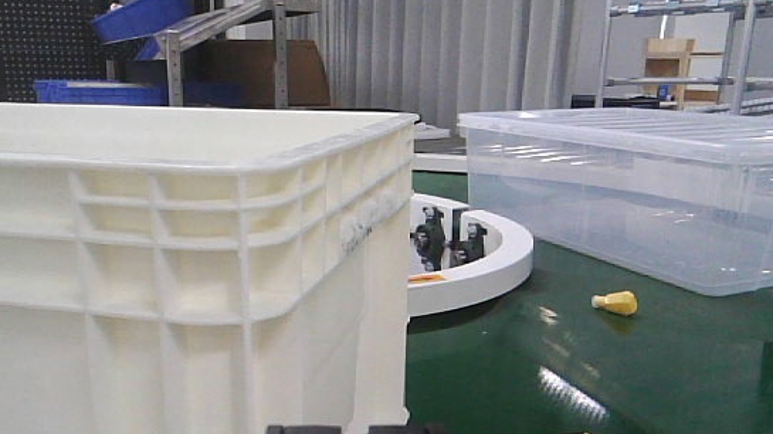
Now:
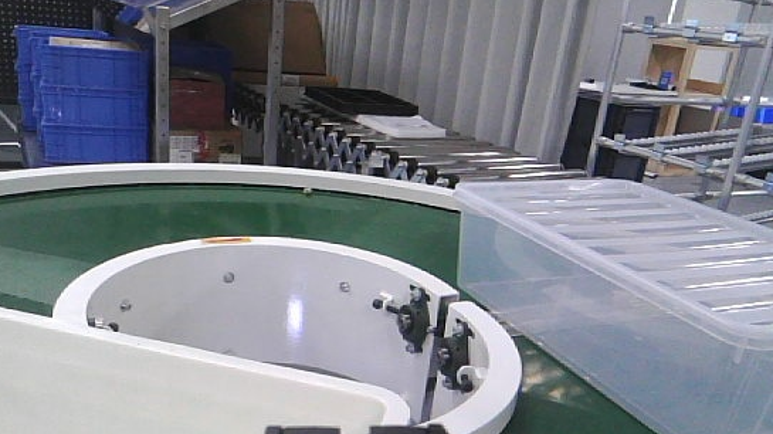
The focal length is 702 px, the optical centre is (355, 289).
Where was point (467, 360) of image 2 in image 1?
[482, 254]
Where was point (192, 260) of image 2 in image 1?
hidden
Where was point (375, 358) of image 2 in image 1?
hidden
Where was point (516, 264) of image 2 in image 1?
[522, 170]
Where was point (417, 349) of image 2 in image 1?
[435, 267]
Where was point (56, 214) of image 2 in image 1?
hidden
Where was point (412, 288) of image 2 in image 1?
[425, 210]
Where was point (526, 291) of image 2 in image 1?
[534, 193]
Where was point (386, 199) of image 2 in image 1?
hidden
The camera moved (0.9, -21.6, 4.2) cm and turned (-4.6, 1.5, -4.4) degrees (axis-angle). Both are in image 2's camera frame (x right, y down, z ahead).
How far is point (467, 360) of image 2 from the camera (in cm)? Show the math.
In image 1: (482, 254)
Lens distortion: small
With the camera's turn undone = (482, 254) rotated by (4.6, -1.5, 4.4) degrees = (468, 207)
Parallax in y = 207 - 360 = -153 px
Pixels from centre = 207 - 289 = -82 px
Depth = (focal length * move down - pixels from centre * move ahead) / parallax = (702 * (-21.6) - (-82) * 4.2) / (-153) = (-15163.2 - (-344.4)) / (-153) = -14818.8 / (-153) = 96.9 cm
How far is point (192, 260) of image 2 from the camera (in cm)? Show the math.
In image 1: hidden, so can't triangulate
Depth by eye ≈ 115.3 cm
